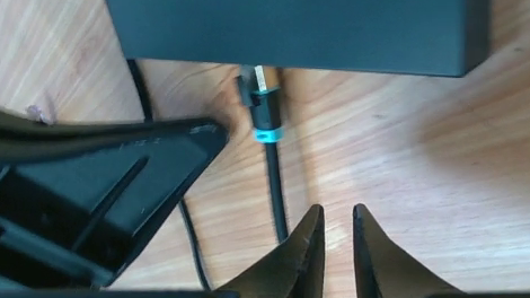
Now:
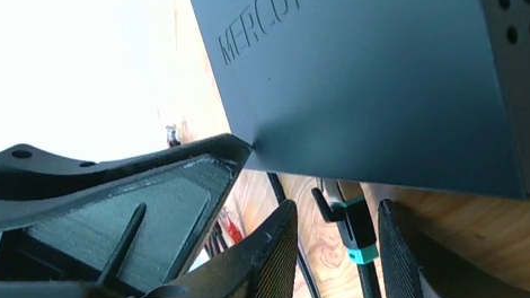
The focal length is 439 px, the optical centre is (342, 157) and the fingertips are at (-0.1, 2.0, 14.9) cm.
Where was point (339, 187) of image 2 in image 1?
[261, 75]
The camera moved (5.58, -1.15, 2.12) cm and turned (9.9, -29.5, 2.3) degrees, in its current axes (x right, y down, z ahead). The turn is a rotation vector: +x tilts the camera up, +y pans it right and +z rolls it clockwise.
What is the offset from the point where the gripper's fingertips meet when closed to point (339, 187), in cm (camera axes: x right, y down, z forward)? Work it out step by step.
In image 1: (261, 75)
Lens distortion: small
With the camera's turn undone = (261, 75) rotated by (-9.9, 29.5, -2.3) degrees = (492, 150)
Shift in x = 492 - 339 = 153 px
Pixels from centre = 492 - 342 = 150 px
Depth = (focal length * move right - pixels from centre * move ahead) / shift = (439 * 5.58 - 150 * 2.12) / 153 = (2449.62 - 318) / 153 = 2131.62 / 153 = 13.9 cm
Right of the camera = (x - centre x) * depth / focal length = (339 - 342) * 13.9 / 439 = -0.1 cm
Down from the camera = (y - centre y) * depth / focal length = (187 - 157) * 13.9 / 439 = 0.9 cm
Offset = (right, down, depth) - fingertips = (-0.1, 0.9, 13.9) - (-0.1, 2.0, 14.9) = (0.0, -1.1, -1.0) cm
Between the fingers? maybe
